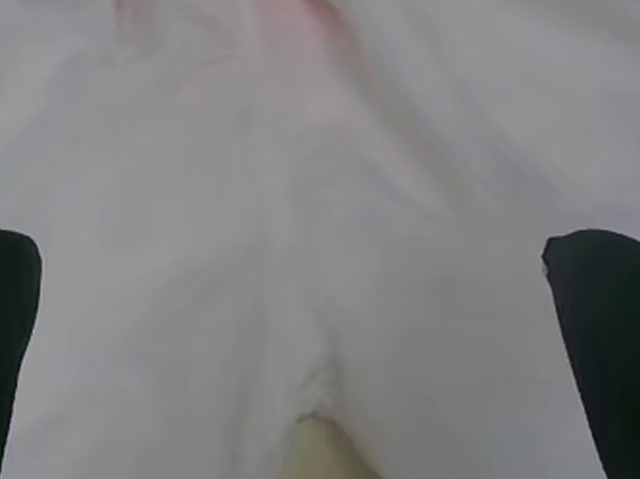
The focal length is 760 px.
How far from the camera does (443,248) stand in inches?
10.16

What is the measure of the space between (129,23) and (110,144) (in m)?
0.087

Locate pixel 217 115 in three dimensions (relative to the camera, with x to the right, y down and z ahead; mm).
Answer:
(-42, -50, 303)

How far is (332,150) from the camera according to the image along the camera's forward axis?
0.289 meters

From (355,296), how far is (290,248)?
2.9 centimetres

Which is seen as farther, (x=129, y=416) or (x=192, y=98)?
(x=192, y=98)

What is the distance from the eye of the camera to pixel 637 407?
0.278ft

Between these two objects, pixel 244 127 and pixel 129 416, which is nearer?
pixel 129 416

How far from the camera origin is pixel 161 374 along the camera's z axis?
227 mm

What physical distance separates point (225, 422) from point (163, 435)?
1.8cm

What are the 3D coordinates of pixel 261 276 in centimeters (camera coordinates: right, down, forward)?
(-2.0, 1.2, 25.0)

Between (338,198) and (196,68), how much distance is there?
9.9 cm

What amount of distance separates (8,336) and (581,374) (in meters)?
0.069

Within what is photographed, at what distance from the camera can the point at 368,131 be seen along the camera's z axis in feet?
0.974

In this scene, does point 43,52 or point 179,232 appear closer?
point 179,232

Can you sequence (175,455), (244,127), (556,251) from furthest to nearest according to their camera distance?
(244,127) → (175,455) → (556,251)

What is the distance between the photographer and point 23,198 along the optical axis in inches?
10.85

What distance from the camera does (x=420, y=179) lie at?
279mm

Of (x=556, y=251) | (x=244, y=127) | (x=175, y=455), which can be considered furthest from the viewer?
(x=244, y=127)

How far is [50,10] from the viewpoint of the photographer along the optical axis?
355 millimetres

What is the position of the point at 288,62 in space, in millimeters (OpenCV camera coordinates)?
(-14, -77, 327)

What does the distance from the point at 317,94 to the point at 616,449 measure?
24.0cm

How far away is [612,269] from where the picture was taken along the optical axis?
9.3cm
